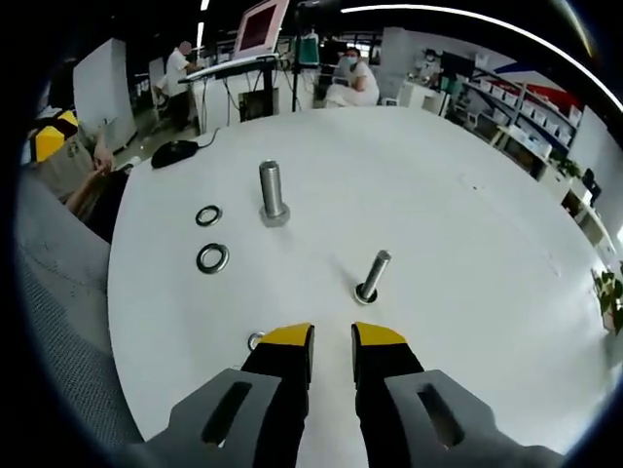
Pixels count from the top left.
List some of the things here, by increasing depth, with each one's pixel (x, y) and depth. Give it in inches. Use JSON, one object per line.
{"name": "silver metal bolt", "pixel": [366, 292], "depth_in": 6.1}
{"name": "metal ring washer", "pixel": [218, 267], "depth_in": 6.8}
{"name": "silver metal bolt", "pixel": [274, 213], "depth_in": 8.2}
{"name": "black computer mouse", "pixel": [174, 151], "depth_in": 11.9}
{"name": "white cabinet", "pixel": [411, 95], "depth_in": 94.4}

